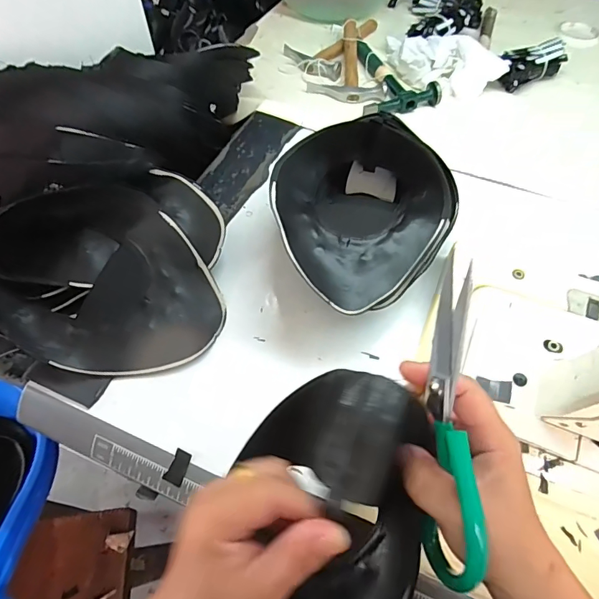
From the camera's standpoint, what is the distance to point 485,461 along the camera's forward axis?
0.774 feet

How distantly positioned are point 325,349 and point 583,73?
78.8 centimetres

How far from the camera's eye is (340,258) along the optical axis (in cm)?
41.2

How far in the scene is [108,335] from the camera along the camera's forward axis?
410 mm

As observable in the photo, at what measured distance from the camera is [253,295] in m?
0.454

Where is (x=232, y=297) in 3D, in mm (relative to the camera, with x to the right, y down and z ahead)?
(-71, -2, 449)

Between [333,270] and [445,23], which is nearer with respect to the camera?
[333,270]

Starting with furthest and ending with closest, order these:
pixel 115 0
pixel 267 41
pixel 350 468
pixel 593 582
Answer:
pixel 267 41 > pixel 115 0 > pixel 593 582 > pixel 350 468

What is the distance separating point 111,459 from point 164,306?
15.0 centimetres

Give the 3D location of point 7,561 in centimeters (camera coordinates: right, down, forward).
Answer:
(-30.1, 27.0, 43.8)

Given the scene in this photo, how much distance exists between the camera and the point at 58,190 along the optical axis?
420 mm

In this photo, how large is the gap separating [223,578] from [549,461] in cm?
28.9

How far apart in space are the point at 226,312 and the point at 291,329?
0.231 feet

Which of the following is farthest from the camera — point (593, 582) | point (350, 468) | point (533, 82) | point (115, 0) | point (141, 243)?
point (533, 82)

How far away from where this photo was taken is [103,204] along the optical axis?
1.467 feet

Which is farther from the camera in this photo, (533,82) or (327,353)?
(533,82)

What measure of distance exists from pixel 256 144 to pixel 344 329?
12.05 inches

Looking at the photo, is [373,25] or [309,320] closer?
[309,320]

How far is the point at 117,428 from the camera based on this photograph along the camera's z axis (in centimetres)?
37.8

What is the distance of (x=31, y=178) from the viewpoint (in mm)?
405

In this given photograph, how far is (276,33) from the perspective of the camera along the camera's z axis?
0.896 metres

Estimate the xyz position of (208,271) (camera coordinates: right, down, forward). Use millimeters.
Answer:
(-97, -30, 453)

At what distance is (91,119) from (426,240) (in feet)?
1.248
